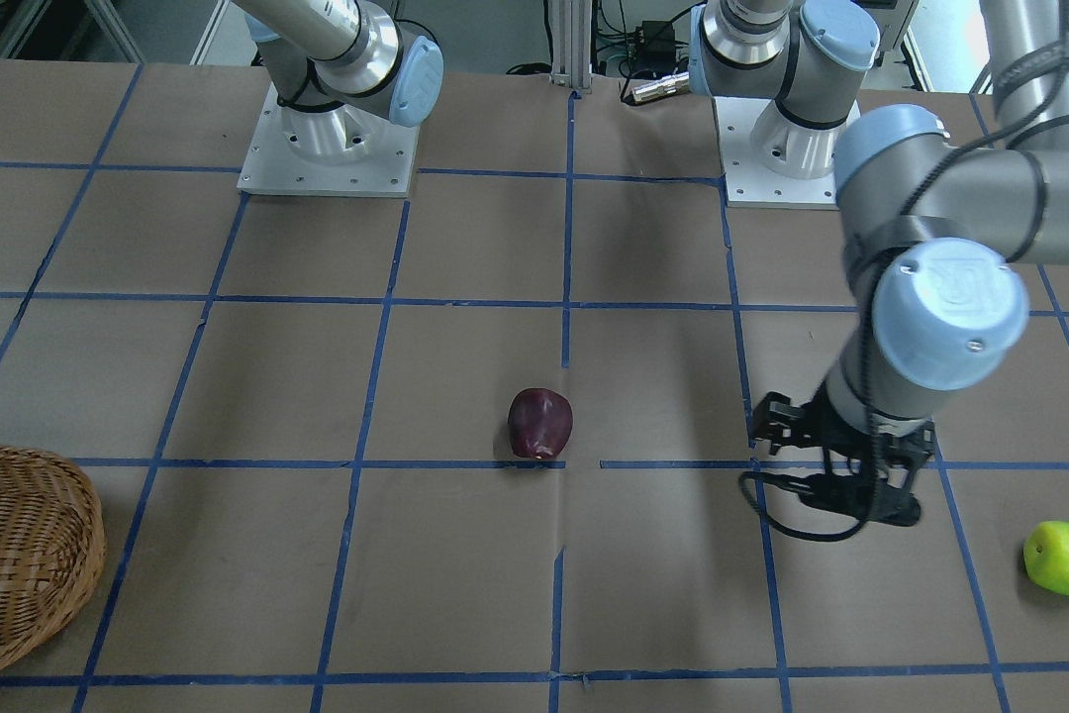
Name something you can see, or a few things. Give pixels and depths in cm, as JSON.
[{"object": "aluminium frame post", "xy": [572, 20], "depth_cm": 108.9}, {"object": "woven wicker basket", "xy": [53, 567], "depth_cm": 74.5}]
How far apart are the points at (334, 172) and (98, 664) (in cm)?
69.8
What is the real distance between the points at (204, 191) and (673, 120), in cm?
74.2
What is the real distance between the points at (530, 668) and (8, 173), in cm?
107.3
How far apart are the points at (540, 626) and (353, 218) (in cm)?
65.3
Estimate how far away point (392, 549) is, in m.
0.793
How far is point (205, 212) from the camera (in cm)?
102.9
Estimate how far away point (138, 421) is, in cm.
85.7
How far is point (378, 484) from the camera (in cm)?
83.1
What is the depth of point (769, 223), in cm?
106.2
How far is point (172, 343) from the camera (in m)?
0.909
